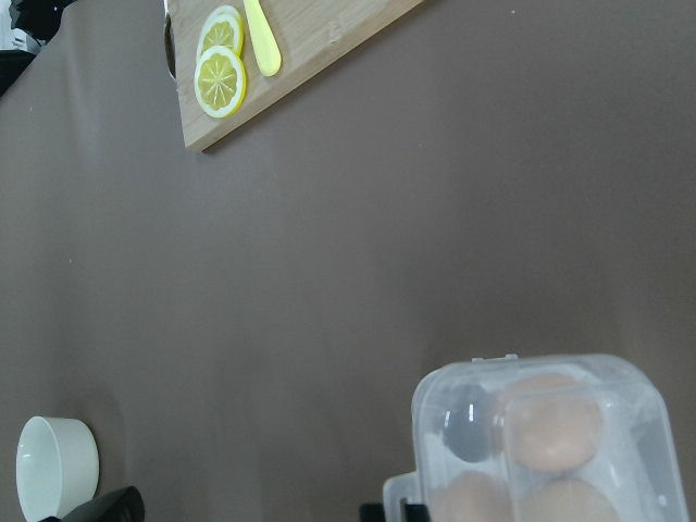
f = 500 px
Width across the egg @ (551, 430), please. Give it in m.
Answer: 0.042 metres.
